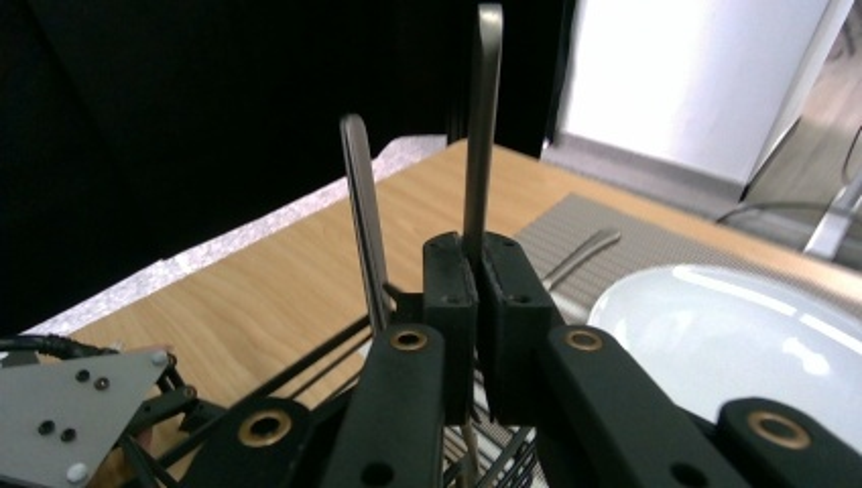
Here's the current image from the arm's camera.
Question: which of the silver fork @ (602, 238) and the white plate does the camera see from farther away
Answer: It's the silver fork.

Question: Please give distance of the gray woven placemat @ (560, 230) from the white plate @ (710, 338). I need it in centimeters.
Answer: I'd say 16.3 cm.

